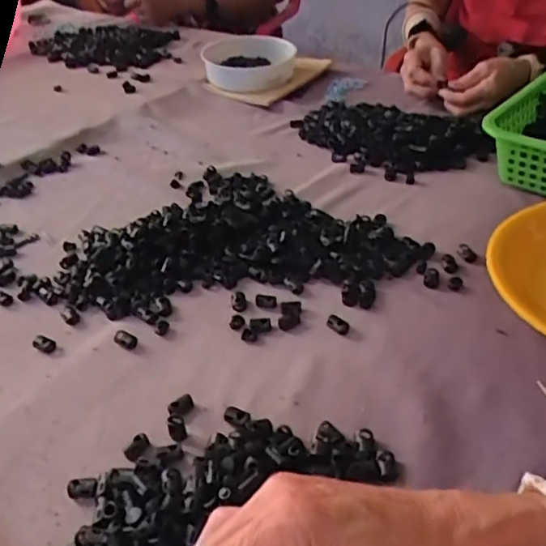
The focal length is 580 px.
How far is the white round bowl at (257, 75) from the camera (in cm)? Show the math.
Opposite edges: (201, 57), (296, 57)
Physical size ≈ 16.5 cm
Size in the image = 296 - 201 = 95 px
Distance from the camera = focal length × physical size / size in the image = 580 × 16.5 / 95 = 100.7 cm
